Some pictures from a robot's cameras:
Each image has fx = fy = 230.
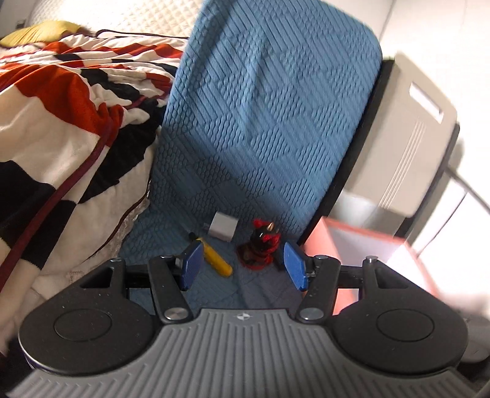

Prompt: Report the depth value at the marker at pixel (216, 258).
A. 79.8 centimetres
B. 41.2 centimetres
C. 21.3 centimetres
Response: B.

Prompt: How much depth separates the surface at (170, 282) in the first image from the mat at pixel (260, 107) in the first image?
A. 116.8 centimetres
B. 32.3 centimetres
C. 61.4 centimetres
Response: B.

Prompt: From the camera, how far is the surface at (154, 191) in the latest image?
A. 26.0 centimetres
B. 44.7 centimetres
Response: B.

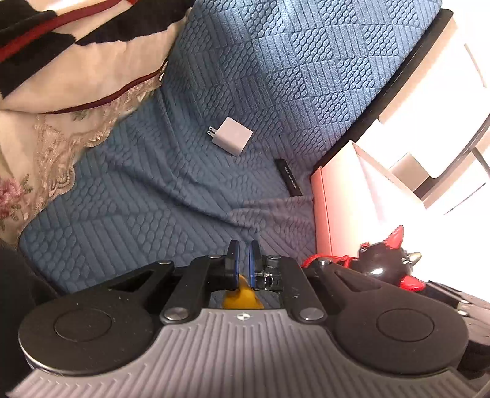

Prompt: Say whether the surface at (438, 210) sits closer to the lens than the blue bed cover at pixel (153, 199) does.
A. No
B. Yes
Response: A.

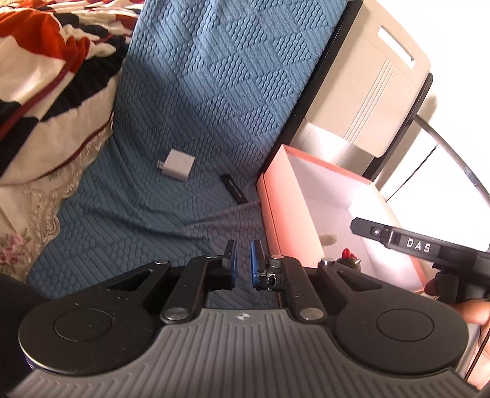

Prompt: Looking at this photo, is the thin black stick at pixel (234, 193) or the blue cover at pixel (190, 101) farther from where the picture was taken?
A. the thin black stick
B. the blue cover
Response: A.

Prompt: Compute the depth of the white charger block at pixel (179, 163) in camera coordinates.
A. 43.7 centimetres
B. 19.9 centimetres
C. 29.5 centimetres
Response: A.

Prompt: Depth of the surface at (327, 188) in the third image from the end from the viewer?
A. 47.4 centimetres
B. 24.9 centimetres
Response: A.

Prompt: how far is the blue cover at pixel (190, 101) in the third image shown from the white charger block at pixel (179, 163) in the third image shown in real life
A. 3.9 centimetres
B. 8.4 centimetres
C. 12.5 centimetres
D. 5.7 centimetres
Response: C.

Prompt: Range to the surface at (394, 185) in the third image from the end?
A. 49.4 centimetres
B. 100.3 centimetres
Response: A.

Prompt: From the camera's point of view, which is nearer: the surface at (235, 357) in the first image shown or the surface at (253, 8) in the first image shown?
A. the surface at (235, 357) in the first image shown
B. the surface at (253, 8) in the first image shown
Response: A.

